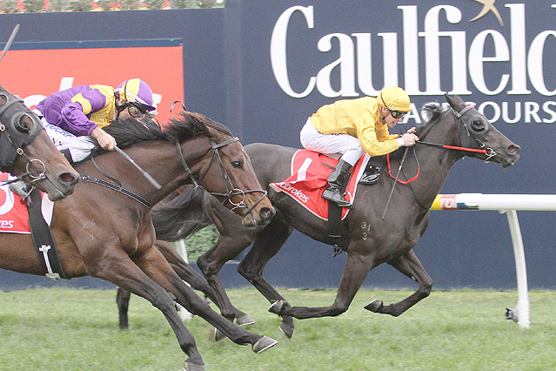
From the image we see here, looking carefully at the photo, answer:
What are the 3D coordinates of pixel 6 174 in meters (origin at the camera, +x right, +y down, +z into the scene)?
(-1.69, -0.07, 9.61)

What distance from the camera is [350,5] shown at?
50.8 ft

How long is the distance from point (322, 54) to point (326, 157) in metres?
4.24

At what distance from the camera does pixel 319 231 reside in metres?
11.3

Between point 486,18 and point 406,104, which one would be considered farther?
point 486,18

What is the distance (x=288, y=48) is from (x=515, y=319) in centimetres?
505

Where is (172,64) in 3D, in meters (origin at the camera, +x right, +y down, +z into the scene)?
(-1.10, -1.26, 16.04)

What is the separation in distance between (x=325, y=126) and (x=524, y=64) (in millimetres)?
4419

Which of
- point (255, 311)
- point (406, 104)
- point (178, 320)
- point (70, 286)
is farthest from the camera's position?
point (70, 286)

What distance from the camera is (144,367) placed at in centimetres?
923

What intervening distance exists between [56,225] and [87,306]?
18.1 feet

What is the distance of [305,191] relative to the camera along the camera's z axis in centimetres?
1119

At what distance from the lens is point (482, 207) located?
11.8m

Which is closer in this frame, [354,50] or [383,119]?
[383,119]

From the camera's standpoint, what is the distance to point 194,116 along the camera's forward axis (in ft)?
30.1

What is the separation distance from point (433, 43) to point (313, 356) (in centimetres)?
625

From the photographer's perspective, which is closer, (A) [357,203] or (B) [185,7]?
(A) [357,203]

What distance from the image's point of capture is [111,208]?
865 centimetres

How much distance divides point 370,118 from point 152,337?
2.22m

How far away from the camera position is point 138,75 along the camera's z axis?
632 inches

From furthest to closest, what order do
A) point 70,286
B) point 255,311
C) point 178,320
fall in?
point 70,286, point 255,311, point 178,320

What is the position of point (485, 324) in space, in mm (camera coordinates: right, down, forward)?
(1580, 1054, 11683)

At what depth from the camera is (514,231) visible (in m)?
11.6
